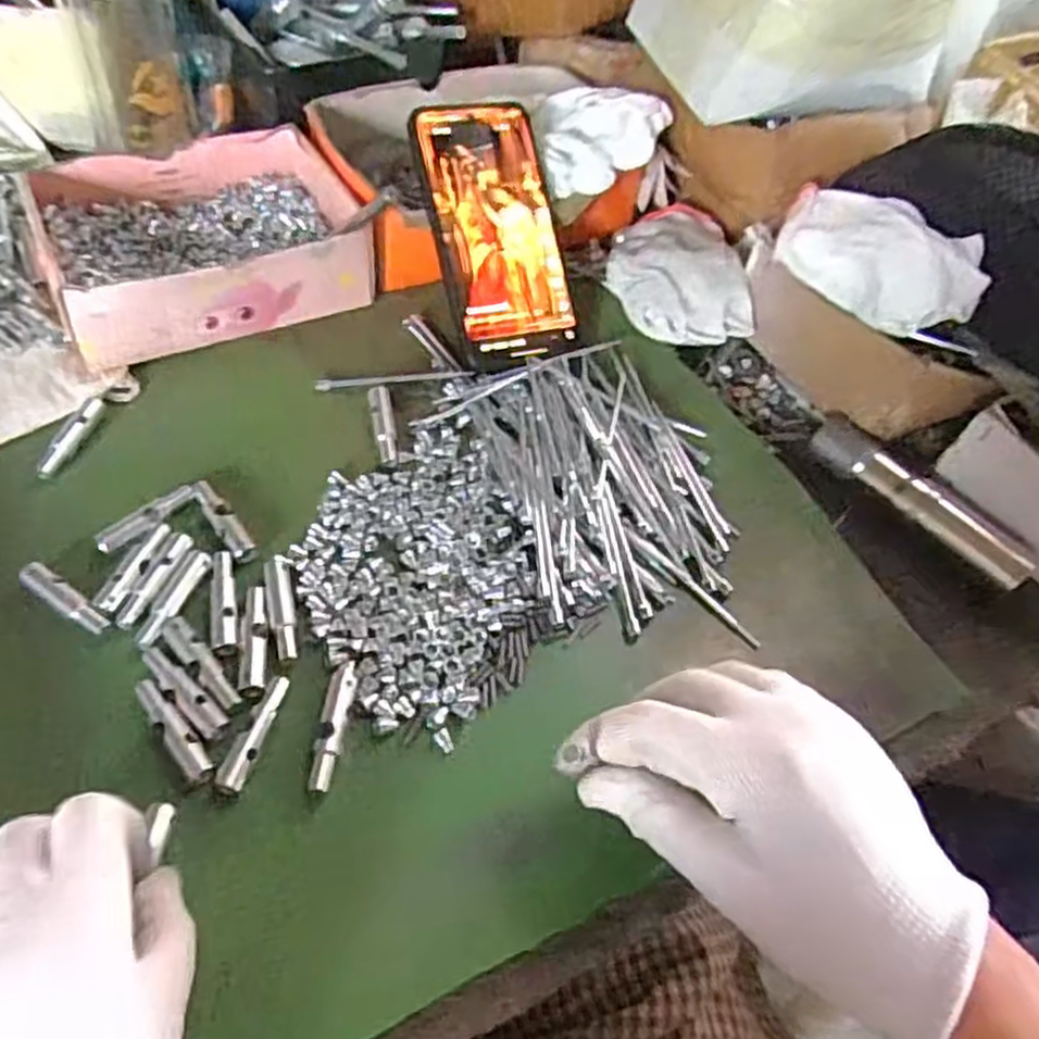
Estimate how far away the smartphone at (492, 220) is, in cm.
47.8
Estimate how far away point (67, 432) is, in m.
0.420
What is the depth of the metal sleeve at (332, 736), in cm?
34.1
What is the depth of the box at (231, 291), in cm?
49.0
